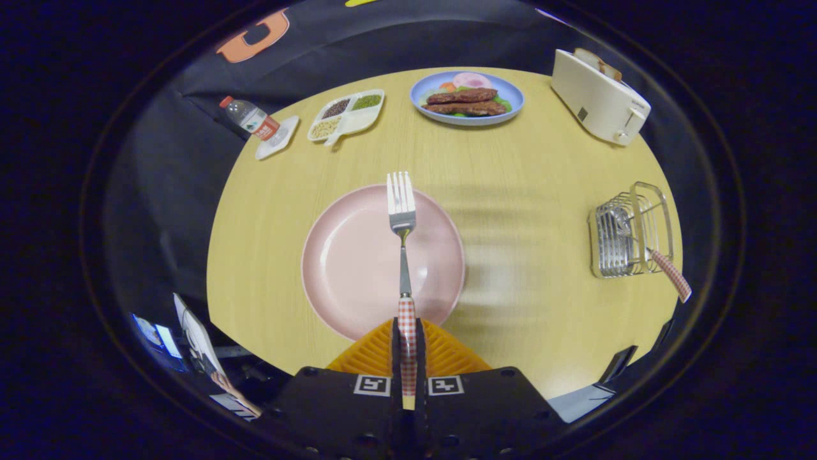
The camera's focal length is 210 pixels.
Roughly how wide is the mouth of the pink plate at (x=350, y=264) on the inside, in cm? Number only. 19.0
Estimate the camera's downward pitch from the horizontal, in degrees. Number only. 71
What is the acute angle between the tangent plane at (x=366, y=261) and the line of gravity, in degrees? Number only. 88
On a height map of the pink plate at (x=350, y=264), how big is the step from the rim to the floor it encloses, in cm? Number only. 2.2
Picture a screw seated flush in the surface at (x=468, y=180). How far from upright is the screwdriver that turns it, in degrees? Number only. 0
